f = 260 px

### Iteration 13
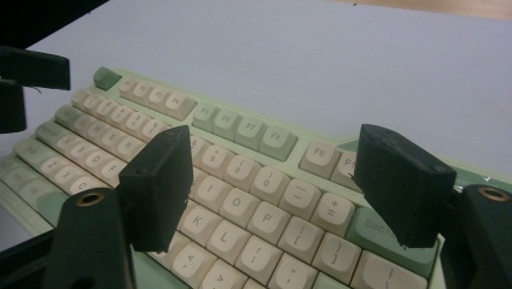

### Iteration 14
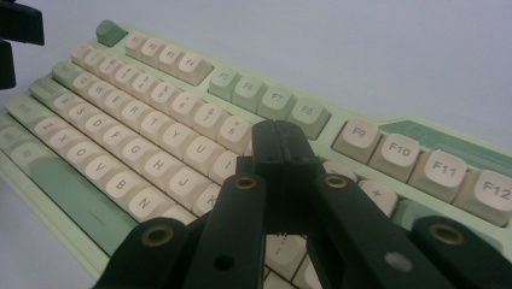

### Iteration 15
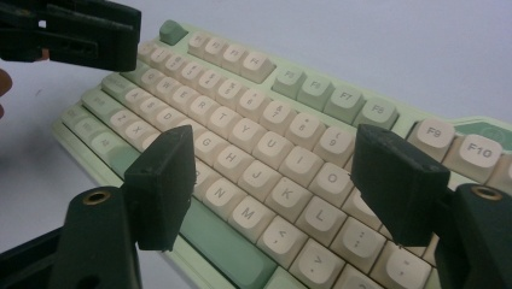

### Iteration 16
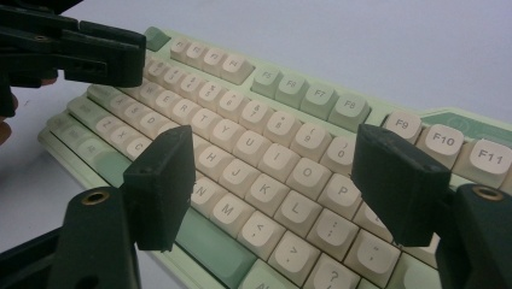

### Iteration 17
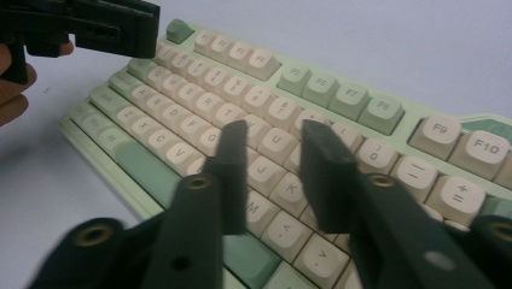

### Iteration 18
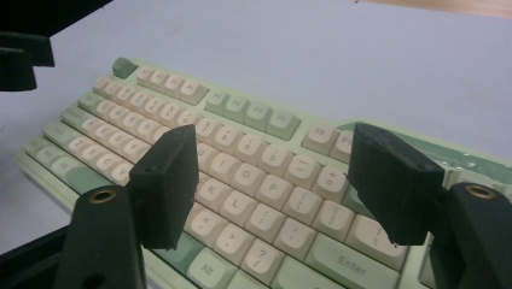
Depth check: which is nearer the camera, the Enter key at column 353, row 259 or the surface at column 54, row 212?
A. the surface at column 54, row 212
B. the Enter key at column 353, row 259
B
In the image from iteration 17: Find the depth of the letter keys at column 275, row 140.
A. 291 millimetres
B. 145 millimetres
B
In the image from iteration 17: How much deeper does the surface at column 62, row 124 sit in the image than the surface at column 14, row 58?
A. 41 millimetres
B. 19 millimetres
A
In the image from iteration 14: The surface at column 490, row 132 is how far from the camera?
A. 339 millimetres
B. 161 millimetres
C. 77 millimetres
B
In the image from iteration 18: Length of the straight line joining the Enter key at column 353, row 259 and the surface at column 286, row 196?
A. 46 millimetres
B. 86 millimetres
A
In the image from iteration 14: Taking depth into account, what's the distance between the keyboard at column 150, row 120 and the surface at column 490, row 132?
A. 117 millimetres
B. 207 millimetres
B
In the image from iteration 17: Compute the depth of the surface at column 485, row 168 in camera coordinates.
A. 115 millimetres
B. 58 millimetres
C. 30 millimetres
A
